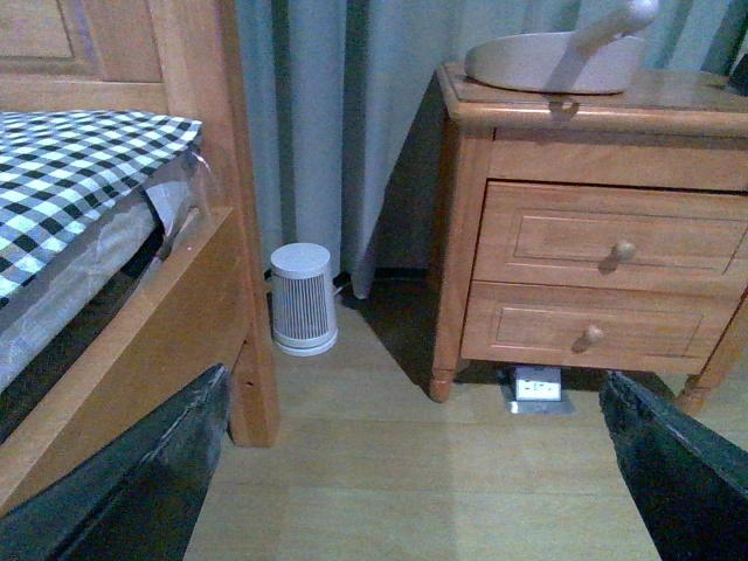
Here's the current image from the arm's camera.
- I need to line up with the black-and-white checked sheet @ (71, 163). How far sideways?
- left by 21.2cm
- how far do the fingers have to go forward to get to the black-and-white checked sheet @ (71, 163)
- 23.5cm
